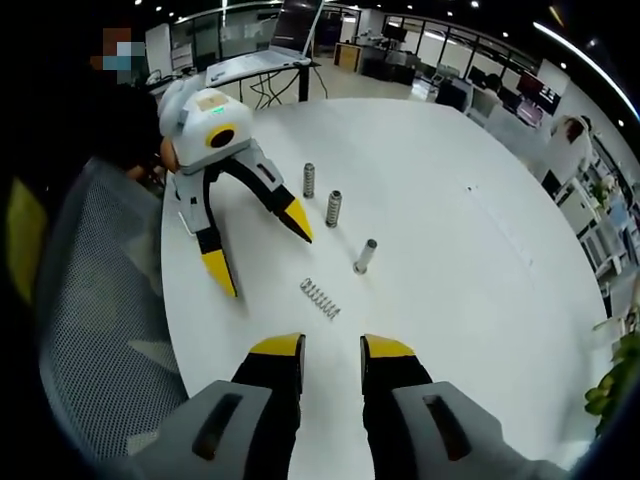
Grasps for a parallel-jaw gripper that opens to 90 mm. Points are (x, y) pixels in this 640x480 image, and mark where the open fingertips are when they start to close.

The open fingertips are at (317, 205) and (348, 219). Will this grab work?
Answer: Yes

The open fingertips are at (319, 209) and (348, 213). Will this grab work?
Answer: Yes

